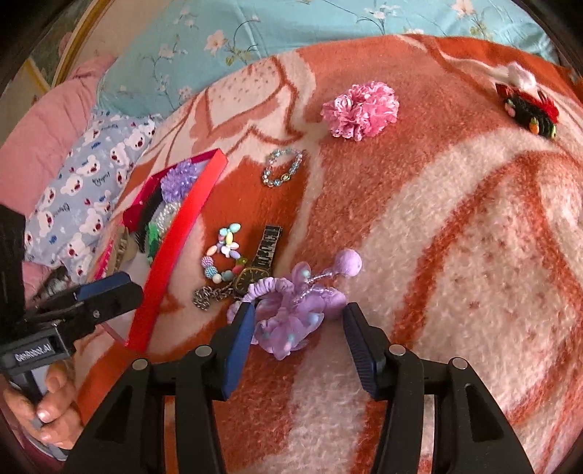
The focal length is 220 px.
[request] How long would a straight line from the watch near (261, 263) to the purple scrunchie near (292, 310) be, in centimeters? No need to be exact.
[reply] 9
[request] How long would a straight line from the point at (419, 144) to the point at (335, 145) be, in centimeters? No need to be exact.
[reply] 10
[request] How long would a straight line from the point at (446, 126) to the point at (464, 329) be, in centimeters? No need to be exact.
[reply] 20
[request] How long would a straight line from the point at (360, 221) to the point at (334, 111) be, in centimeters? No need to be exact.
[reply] 15
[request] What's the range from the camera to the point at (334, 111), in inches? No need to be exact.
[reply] 9
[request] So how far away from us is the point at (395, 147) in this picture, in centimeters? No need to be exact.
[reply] 18
